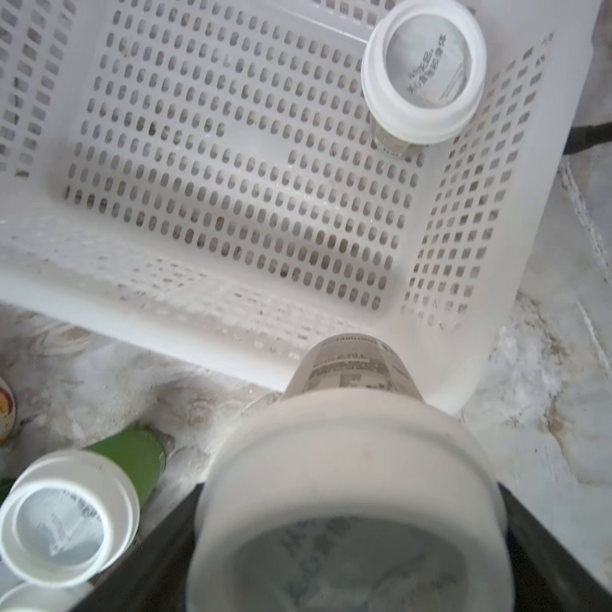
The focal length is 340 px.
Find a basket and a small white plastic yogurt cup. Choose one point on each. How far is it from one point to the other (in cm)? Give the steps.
Basket: at (129, 167), depth ≈ 26.3 cm
Small white plastic yogurt cup: at (425, 60), depth ≈ 18.8 cm
Difference across the image ≈ 21.2 cm
Depth difference = 26.3 - 18.8 = 7.5 cm
Total distance = sqrt(difference across the image^2 + depth difference^2) = sqrt(21.2^2 + 7.5^2) = 22.5 cm
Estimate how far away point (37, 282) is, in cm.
16.5
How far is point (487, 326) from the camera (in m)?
0.17
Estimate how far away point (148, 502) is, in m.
0.28
